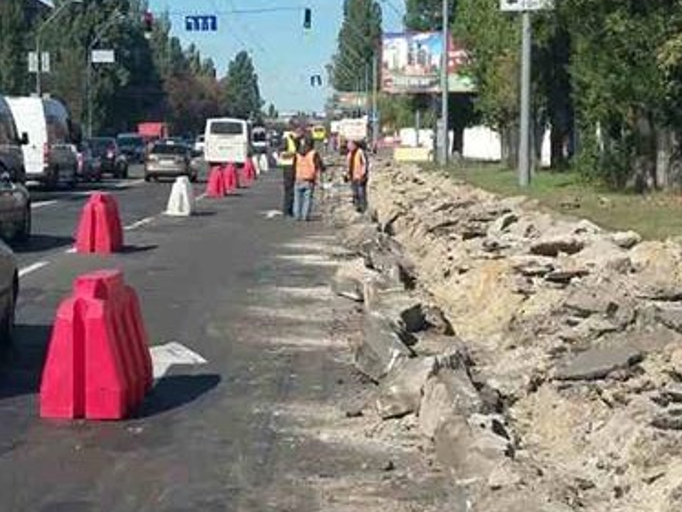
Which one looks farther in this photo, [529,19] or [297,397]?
[529,19]

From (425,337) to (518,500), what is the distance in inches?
251

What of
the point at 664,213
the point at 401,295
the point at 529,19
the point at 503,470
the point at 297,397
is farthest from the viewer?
the point at 529,19

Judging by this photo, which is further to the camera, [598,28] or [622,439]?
[598,28]

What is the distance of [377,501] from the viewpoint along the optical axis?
7.75 m

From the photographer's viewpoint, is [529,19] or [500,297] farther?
[529,19]

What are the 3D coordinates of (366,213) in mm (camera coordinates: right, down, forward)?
(571, -960, 34033)

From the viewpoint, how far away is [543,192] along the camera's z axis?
121ft

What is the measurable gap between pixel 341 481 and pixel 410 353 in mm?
3321

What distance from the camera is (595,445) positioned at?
8.77m

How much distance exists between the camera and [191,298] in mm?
16830

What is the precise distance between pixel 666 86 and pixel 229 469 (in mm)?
21610

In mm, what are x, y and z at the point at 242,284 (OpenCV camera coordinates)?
(-1203, 345, 18569)

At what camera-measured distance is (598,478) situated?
8.18 meters

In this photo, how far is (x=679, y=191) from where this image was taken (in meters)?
31.6

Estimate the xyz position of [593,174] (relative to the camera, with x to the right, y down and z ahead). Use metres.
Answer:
(6.11, -1.97, 37.00)

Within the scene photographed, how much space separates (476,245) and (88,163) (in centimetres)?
3372

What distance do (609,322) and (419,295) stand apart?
5432 mm

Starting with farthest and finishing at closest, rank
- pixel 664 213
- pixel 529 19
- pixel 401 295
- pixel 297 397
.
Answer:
1. pixel 529 19
2. pixel 664 213
3. pixel 401 295
4. pixel 297 397

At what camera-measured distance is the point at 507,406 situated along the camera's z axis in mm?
10445

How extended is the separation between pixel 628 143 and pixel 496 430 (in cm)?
2662

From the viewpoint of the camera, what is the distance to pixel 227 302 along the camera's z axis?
16.6 m

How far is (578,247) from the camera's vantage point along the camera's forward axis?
18.6 meters
